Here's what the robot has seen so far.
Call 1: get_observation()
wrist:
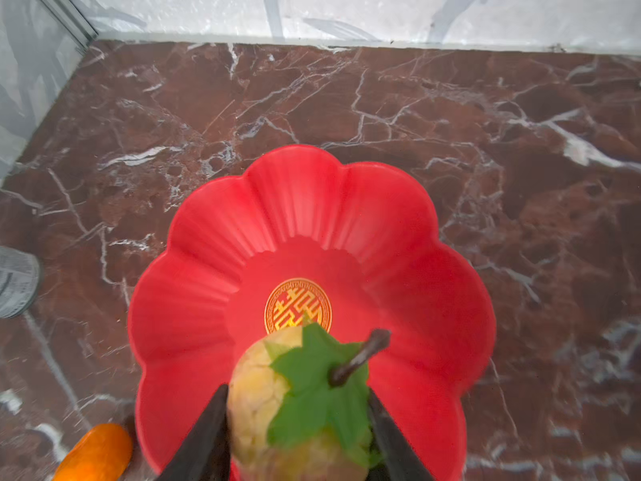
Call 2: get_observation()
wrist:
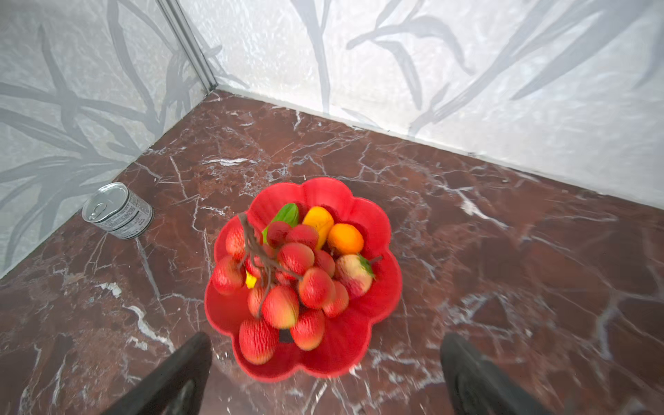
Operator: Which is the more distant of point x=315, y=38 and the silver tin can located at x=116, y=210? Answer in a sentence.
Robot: My answer is point x=315, y=38.
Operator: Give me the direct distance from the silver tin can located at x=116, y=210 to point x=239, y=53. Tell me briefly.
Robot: Roughly 0.425m.
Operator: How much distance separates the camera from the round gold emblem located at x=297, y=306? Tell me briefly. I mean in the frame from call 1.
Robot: About 0.236m.
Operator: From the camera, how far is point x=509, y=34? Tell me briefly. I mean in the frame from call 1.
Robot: About 0.311m.
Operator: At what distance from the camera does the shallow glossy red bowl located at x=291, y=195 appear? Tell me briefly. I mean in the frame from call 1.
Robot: 0.241m from the camera.
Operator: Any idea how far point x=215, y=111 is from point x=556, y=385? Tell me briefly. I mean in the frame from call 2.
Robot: roughly 0.746m
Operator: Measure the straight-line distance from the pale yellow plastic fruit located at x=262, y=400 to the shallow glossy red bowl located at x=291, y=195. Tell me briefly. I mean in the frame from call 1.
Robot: Close to 0.188m.
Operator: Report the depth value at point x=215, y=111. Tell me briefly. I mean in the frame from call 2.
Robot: Somewhere near 0.593m.
